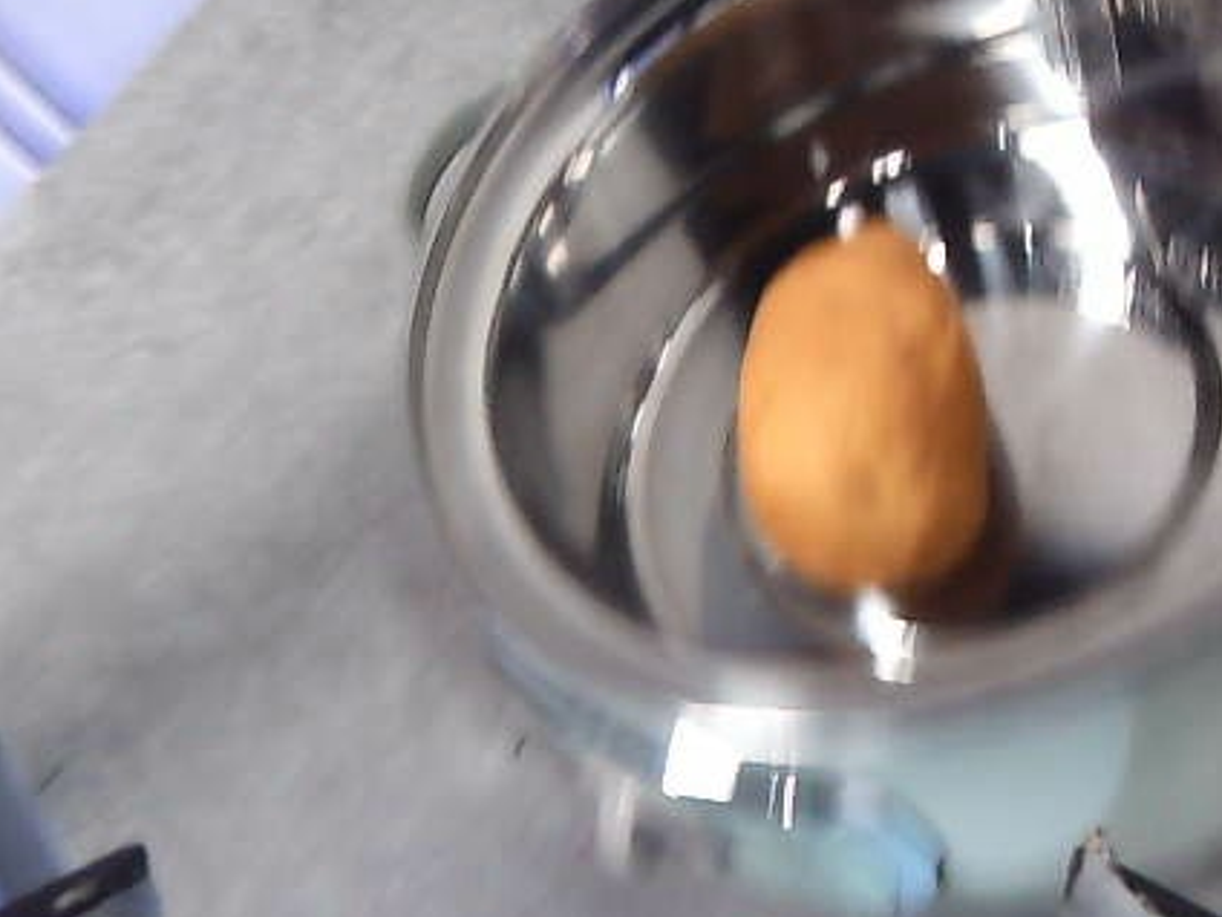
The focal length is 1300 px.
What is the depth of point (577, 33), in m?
0.343
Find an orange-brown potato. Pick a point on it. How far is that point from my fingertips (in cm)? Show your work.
Where the fingertips would meet: at (615, 880), depth ≈ 13.4 cm
Orange-brown potato: at (860, 419), depth ≈ 30.2 cm
Ahead = object depth - fingertip depth = 30.2 - 13.4 = 16.8 cm
Right of the fingertips ≈ 5.7 cm
Down from the fingertips ≈ -7.5 cm
Straight-line distance = sqrt(ahead^2 + right^2 + down^2) = sqrt(16.8^2 + 5.7^2 + (-7.5)^2) = 19.3 cm
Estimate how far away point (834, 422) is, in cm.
30.4
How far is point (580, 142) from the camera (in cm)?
35.0
